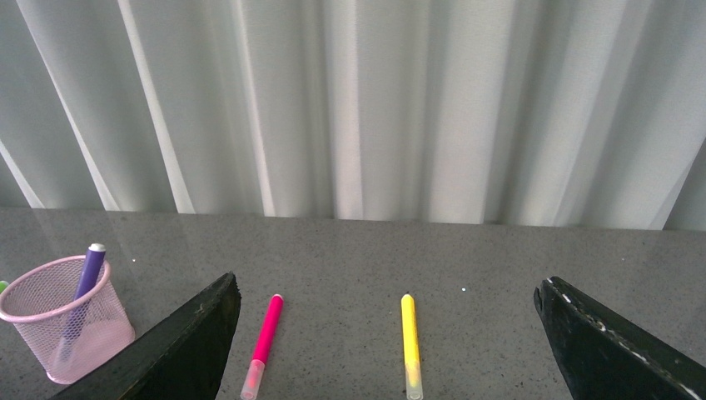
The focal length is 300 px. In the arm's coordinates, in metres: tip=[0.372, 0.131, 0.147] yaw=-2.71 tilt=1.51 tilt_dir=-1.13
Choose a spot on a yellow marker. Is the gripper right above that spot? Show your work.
Yellow marker: pixel (410, 341)
Where the gripper would land: below the picture
Gap right in the picture ≈ 0.052 m
Gap up in the picture ≈ 0.125 m
Picture right, in the arm's axes = (cos(yaw), sin(yaw)) = (cos(-2.71), sin(-2.71)) = (-0.908, -0.418)
Picture up, in the arm's axes = (-sin(yaw), cos(yaw)) = (0.418, -0.908)
Move = gap right × picture right + gap up × picture up = 0.052 × (-0.908, -0.418) + 0.125 × (0.418, -0.908) = (0.005, -0.135) m
Goal = tip + move = (0.372, 0.131) + (0.005, -0.135) = (0.377, -0.004) m
Length of the move = √(0.005² + (-0.135)²) = 0.135 m
Lined up (within 0.02 m)? 0.135 ≥ 0.02, so no
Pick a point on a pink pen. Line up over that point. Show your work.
Pink pen: pixel (265, 342)
Where the gripper would land: below the picture
Gap right in the picture ≈ -0.115 m
Gap up in the picture ≈ 0.124 m
Picture right, in the arm's axes = (cos(yaw), sin(yaw)) = (cos(-2.71), sin(-2.71)) = (-0.908, -0.418)
Picture up, in the arm's axes = (-sin(yaw), cos(yaw)) = (0.418, -0.908)
Move = gap right × picture right + gap up × picture up = -0.115 × (-0.908, -0.418) + 0.124 × (0.418, -0.908) = (0.156, -0.065) m
Goal = tip + move = (0.372, 0.131) + (0.156, -0.065) = (0.528, 0.066) m
Length of the move = √(0.156² + (-0.065)²) = 0.169 m
Lined up to begin with (within 0.02 m)? 0.169 ≥ 0.02, so no
